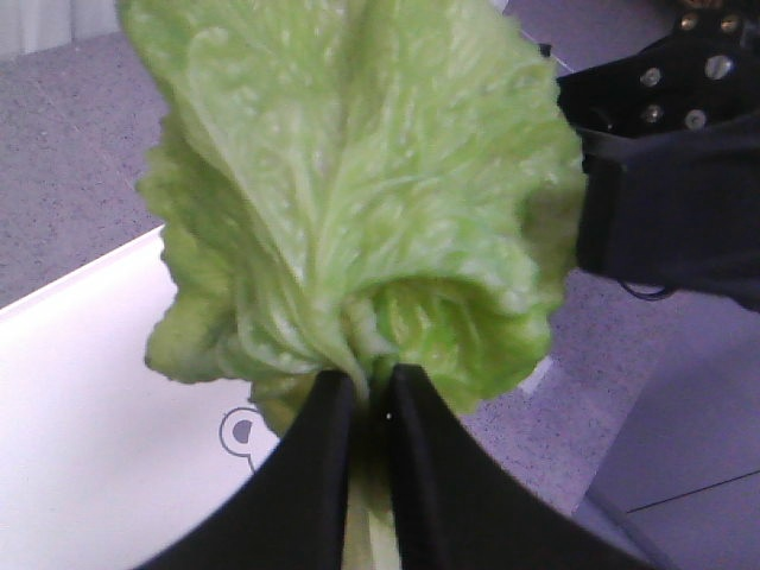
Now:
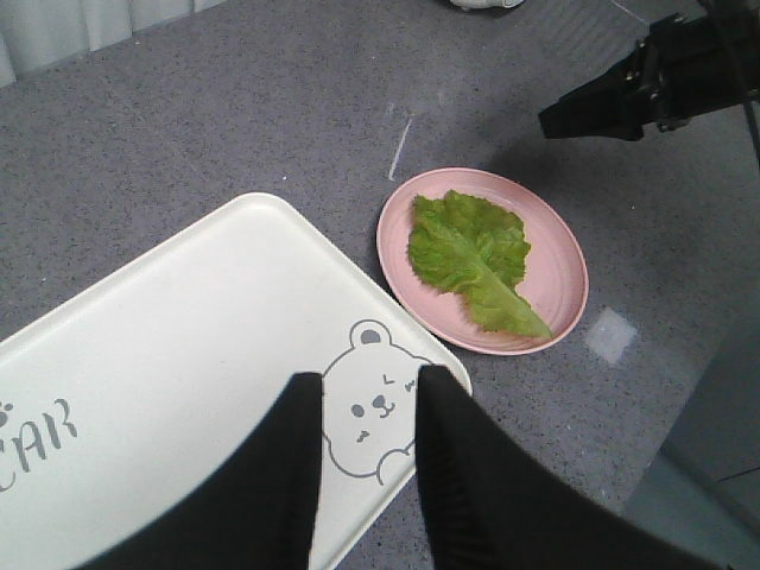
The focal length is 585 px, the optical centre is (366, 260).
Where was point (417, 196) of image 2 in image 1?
hidden
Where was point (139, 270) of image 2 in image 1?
[62, 291]
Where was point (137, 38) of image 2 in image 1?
[76, 44]
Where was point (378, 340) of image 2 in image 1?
hidden
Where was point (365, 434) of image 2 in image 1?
hidden
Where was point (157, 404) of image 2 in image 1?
[73, 439]
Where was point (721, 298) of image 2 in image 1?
[645, 344]
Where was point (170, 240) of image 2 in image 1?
[99, 260]
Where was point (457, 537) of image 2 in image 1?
on the gripper
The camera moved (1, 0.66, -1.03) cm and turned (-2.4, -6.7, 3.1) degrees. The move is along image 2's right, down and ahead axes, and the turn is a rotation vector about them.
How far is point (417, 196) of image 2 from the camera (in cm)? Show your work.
Match in image 1: hidden, so can't triangulate
Depth ≈ 54.6 cm
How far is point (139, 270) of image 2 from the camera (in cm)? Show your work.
Match in image 1: (62, 291)
Lens distortion: small
Corrected for the turn = (62, 291) rotated by (2.4, 6.7, -3.1) degrees = (146, 279)
Parallax in y = 279 − 270 = 9 px, too small to triangulate
Depth ≈ 45.9 cm
